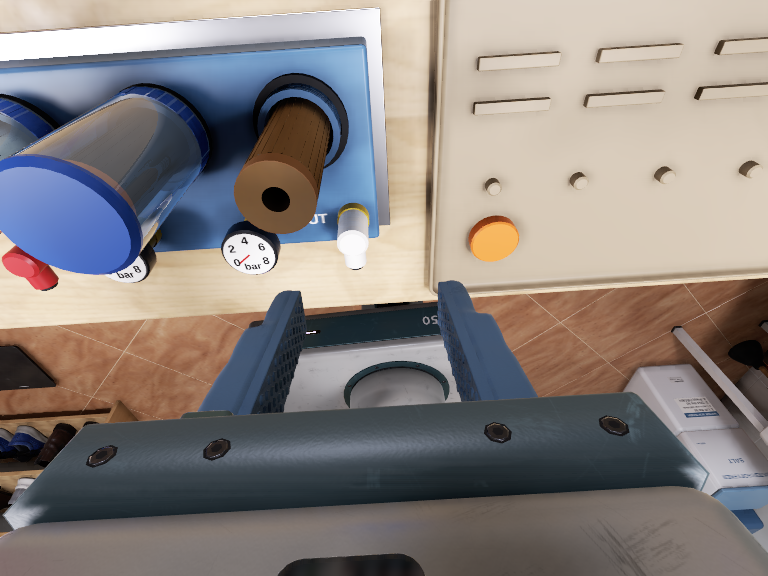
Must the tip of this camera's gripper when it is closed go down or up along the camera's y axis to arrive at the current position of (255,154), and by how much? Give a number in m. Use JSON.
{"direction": "up", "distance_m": 0.067}

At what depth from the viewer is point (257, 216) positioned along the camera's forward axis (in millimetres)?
177

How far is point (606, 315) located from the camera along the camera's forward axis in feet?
5.571

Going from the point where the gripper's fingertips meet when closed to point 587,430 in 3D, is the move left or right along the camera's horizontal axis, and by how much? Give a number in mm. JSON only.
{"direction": "right", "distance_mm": 42}

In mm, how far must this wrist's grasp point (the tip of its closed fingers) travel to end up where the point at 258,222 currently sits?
67

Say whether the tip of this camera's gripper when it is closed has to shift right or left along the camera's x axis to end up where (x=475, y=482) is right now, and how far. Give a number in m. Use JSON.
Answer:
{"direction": "right", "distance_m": 0.020}

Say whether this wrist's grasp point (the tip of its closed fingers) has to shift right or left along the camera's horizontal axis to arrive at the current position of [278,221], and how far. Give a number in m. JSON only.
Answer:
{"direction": "left", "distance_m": 0.044}

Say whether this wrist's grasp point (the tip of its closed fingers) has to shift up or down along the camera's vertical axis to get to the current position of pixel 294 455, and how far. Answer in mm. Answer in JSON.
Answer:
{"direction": "down", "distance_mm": 21}

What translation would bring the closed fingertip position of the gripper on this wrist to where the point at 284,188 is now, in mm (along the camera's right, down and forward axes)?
(-38, -52, 4)

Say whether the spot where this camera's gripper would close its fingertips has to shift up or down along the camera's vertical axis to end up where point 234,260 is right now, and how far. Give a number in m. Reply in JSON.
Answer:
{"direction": "up", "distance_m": 0.027}

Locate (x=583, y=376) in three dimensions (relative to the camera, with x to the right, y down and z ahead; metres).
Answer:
(1.047, 0.465, 2.001)

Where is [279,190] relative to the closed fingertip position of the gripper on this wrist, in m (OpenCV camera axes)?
(-0.047, -0.057, 0.027)

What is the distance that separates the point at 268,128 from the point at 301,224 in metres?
0.058

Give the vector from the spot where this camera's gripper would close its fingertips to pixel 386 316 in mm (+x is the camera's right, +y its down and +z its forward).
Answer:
(9, 35, 407)

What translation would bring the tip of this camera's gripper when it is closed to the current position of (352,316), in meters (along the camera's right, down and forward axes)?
(-0.042, 0.035, 0.415)

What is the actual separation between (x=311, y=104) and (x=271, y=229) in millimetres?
95

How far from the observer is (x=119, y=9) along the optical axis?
232mm

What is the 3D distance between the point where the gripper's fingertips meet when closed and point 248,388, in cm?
7.1

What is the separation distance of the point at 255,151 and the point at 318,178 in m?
0.030

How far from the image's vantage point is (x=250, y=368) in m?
0.110
